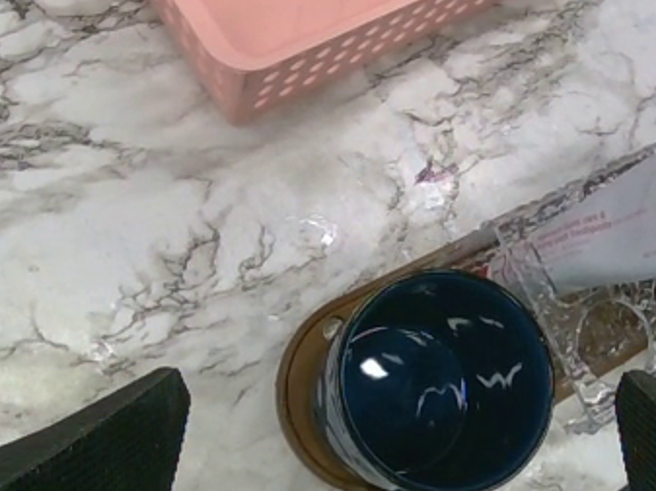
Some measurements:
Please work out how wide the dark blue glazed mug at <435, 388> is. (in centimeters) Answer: approximately 8.7 centimeters
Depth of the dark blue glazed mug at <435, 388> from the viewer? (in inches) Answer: approximately 14.5 inches
